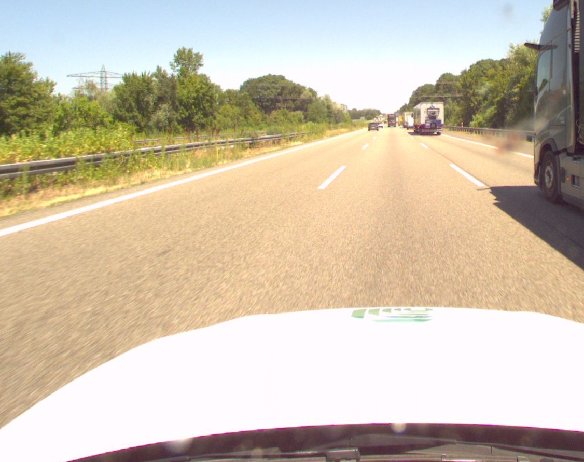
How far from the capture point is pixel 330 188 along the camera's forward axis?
11.7 m

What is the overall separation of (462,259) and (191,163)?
15267 millimetres

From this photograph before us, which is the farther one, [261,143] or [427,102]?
[427,102]

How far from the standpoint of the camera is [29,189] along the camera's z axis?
12886mm

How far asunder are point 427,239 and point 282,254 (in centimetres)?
188

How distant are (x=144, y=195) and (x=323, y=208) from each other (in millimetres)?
4412

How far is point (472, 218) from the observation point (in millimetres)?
7646

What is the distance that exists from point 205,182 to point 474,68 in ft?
215

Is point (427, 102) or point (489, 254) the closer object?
point (489, 254)

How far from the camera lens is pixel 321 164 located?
1896 centimetres

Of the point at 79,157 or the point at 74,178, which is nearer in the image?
the point at 79,157

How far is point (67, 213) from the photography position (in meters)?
9.95

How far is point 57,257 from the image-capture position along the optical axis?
22.0 feet

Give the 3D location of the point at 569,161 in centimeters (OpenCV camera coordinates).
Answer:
(449, -102, 746)

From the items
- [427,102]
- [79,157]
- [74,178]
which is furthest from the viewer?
[427,102]

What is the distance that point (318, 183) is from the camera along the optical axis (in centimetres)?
1297

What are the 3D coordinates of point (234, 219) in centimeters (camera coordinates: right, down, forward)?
(-84, -21, 855)

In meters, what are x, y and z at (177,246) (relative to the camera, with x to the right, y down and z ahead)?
(-1.37, 0.15, 6.98)

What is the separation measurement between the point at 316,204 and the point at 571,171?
4.61 metres

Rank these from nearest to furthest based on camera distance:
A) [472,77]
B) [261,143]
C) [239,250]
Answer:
1. [239,250]
2. [261,143]
3. [472,77]

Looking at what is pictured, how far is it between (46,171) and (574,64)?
11.7 meters

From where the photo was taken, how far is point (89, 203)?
1101cm

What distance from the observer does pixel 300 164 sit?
18.8m
